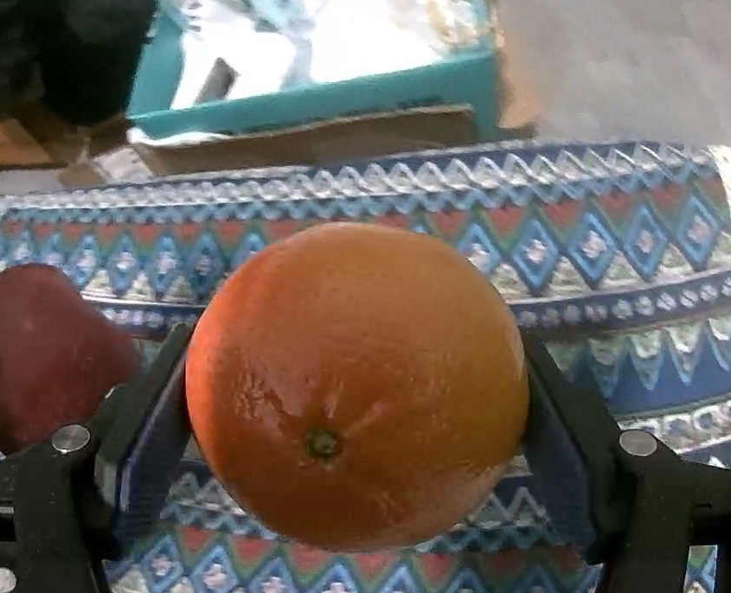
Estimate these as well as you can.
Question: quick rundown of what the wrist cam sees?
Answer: A large orange citrus fruit sits between two black gripper fingers, over a cloth with blue, white and red geometric patterns. A dark red, roundish object is partly in view on the left. There's a teal box and some cardboard in the background.

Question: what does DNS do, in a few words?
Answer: Translates domain names to IP addresses

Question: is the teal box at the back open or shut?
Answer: It's open, with some stuff visible inside.

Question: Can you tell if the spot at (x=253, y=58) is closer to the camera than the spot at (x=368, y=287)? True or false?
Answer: false

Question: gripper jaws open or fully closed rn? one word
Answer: Open

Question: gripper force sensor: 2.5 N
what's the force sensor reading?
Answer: The gripper force sensor reads 2.5 N.

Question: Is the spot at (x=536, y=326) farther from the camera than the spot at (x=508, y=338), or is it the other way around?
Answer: the spot at (x=536, y=326)

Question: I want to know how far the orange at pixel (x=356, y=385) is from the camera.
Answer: about 3.2 in

